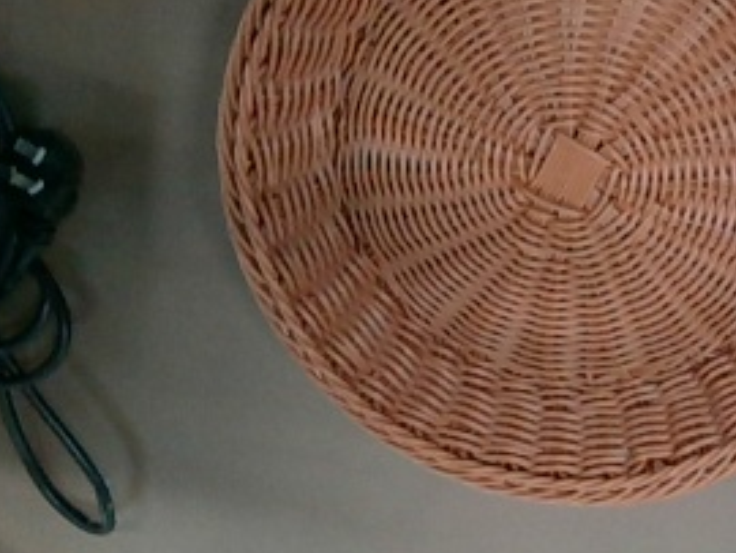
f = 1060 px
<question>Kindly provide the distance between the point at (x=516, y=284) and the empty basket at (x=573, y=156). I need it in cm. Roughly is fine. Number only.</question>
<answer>7</answer>
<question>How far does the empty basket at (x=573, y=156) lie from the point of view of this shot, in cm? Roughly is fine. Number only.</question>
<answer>46</answer>
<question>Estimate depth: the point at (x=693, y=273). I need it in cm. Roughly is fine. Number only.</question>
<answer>46</answer>
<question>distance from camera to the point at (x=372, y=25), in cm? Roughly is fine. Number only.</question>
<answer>47</answer>
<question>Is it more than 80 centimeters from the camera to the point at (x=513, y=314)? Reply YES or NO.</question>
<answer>NO</answer>
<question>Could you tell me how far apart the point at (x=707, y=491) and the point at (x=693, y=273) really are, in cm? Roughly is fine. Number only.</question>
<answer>13</answer>
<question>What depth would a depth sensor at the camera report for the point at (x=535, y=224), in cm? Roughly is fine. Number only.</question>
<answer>48</answer>
